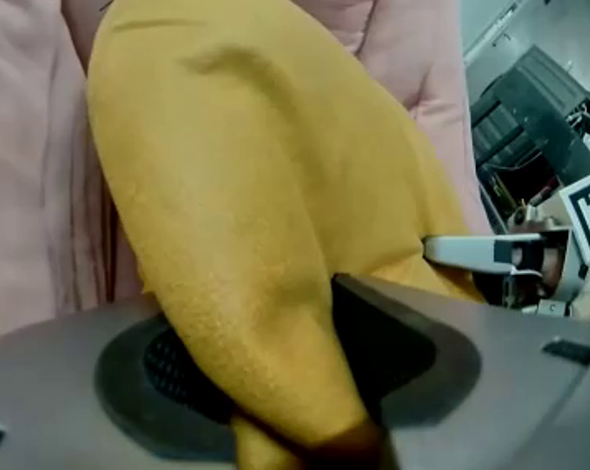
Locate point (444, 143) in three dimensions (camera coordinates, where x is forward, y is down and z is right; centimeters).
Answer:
(34.2, -13.0, 23.8)

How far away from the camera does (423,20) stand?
0.287 meters

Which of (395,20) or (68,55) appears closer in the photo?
(68,55)

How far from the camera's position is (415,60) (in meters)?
0.317

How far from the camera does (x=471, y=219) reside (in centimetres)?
32.6

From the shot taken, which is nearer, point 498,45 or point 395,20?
point 395,20

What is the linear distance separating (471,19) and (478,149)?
1882 mm

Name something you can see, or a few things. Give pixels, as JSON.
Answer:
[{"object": "pillow", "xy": [242, 167]}]

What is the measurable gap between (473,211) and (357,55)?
0.317 m

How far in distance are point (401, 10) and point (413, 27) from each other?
0.121ft

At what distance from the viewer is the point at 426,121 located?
344mm

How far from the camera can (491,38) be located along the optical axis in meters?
1.870

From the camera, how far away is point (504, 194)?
112.6 cm

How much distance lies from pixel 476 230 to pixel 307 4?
0.409 m

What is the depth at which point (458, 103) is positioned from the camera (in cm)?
33.2

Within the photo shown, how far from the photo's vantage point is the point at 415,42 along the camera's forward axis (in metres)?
0.305

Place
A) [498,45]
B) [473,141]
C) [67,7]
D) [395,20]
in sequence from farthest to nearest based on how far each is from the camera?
[498,45] → [473,141] → [395,20] → [67,7]

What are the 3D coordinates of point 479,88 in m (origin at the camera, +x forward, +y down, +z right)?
(2.323, -1.615, 2.329)
